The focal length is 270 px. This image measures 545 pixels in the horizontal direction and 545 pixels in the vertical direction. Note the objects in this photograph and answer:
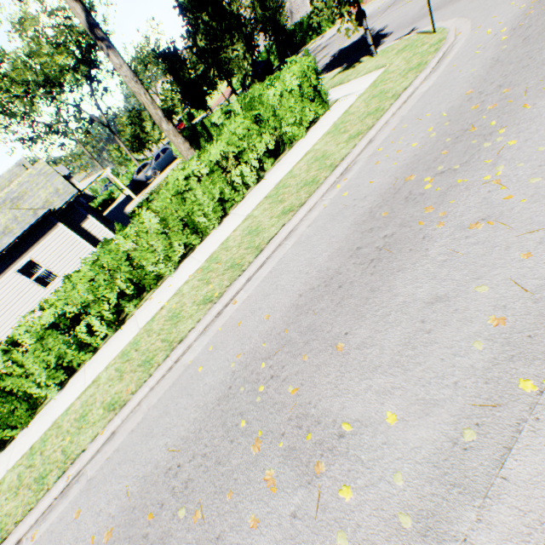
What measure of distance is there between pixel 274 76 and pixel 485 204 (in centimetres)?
909

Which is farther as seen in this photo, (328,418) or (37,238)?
(37,238)

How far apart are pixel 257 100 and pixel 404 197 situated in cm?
581

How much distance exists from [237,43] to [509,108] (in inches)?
577

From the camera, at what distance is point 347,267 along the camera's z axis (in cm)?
418

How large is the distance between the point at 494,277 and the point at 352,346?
1.66m

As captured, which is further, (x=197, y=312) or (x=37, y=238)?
(x=37, y=238)

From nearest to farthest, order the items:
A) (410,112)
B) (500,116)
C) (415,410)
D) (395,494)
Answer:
(395,494), (415,410), (500,116), (410,112)

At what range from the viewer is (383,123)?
649 centimetres

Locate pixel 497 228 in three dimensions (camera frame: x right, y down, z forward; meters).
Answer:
(2.63, -0.51, 3.18)

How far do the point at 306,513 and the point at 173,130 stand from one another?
1448 cm

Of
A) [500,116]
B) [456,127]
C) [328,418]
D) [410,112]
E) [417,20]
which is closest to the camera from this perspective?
[328,418]

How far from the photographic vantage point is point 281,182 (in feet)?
24.9

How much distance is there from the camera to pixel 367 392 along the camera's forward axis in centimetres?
285

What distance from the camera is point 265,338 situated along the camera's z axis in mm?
4219

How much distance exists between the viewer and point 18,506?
4.92 meters

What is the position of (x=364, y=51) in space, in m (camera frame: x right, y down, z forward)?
(4.10, -9.90, 12.21)

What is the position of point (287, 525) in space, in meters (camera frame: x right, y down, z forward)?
(0.14, 2.32, 2.50)

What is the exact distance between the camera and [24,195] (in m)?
13.9

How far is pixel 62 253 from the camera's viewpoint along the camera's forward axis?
45.9ft

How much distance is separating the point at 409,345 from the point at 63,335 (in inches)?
313

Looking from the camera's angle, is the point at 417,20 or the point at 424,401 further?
the point at 417,20

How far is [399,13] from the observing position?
12891 millimetres
